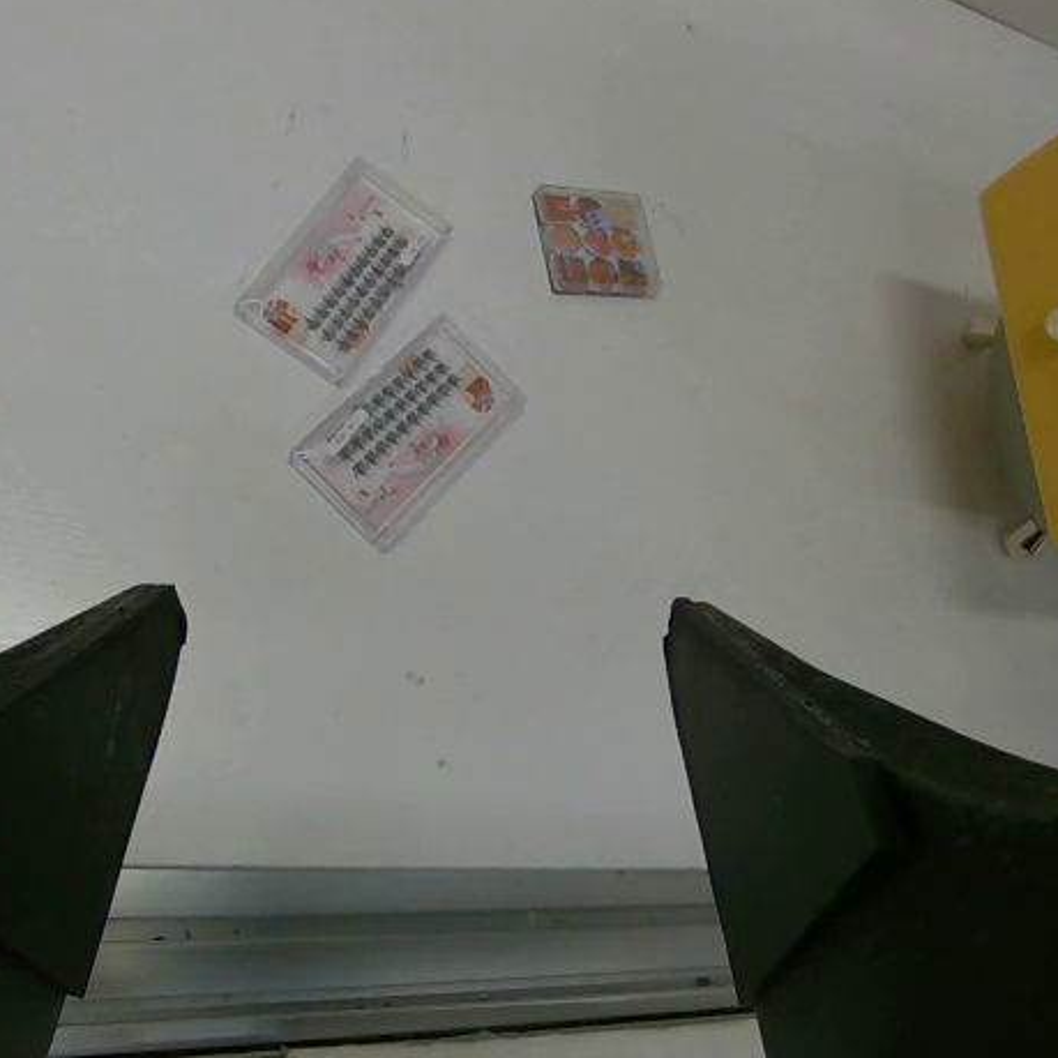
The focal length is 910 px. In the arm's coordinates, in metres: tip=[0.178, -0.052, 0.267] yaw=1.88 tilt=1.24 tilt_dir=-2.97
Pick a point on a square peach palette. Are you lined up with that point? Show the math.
Square peach palette: pixel (595, 233)
Where the gripper would land if lowered vertically: (203, 739)
Offset right in the image ~ 0.196 m
Offset up in the image ~ 0.301 m
Image right, in the arm's axes = (cos(yaw), sin(yaw)) = (cos(1.88), sin(1.88)) = (-0.304, 0.953)
Image up, in the arm's axes = (-sin(yaw), cos(yaw)) = (-0.953, -0.304)
Move = offset right * image right + offset up * image up = 0.196 * (-0.304, 0.953) + 0.301 * (-0.953, -0.304) = (-0.346, 0.095) m
Target = tip + move = (0.178, -0.052) + (-0.346, 0.095) = (-0.168, 0.043) m
Length of the move = sqrt((-0.346)**2 + 0.095**2) = 0.359 m
Lined up (within 0.02 m)? 0.359 >= 0.02, so no
